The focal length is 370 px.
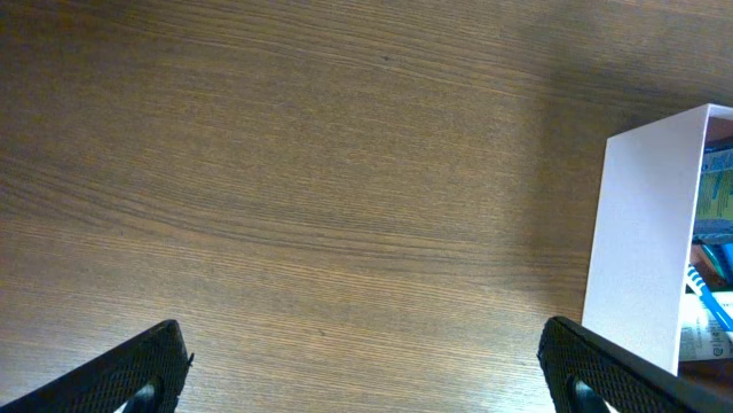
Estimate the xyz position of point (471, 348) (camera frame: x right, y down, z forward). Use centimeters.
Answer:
(8.7, 11.9, 31.6)

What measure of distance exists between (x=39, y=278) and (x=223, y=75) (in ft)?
0.748

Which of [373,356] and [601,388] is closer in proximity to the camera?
[601,388]

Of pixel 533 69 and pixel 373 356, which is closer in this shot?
pixel 373 356

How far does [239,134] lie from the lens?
0.321 m

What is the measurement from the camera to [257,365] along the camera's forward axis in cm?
30.7

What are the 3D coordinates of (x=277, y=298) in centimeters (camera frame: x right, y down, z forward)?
(-7.6, 7.6, 31.2)

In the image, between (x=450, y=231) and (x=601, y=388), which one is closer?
(x=601, y=388)

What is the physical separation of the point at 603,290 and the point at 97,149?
0.439 metres

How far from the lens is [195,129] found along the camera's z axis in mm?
319

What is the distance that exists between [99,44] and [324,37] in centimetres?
19.7

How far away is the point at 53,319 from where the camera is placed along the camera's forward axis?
0.303 metres

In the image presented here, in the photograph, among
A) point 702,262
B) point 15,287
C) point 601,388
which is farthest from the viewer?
point 702,262

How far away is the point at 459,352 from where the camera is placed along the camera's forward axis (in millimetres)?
315

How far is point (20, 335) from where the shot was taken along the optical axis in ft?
0.987

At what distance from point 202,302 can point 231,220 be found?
72 millimetres

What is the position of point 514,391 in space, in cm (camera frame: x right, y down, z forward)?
(12.5, 15.7, 31.5)

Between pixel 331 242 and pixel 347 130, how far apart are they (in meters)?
0.098

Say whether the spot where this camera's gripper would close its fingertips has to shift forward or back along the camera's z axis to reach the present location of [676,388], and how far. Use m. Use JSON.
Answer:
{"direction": "back", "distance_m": 0.036}

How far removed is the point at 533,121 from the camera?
33.3cm

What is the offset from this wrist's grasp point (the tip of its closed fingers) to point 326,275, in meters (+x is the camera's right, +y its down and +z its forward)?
(-0.034, 0.024, 0.220)

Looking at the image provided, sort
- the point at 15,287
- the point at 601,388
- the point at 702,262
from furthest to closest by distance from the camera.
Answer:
the point at 702,262, the point at 15,287, the point at 601,388

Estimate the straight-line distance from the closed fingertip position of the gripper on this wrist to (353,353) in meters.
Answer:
0.234

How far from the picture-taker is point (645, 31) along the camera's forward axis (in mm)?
343

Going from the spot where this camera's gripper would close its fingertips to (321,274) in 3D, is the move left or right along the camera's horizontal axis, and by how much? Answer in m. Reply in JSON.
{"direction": "left", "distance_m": 0.039}

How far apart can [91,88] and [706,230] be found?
507mm

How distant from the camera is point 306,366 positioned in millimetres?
309
